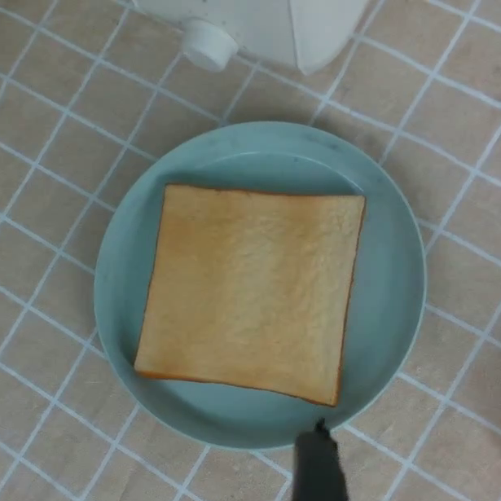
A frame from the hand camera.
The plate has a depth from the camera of 0.43m.
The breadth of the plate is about 0.19m.
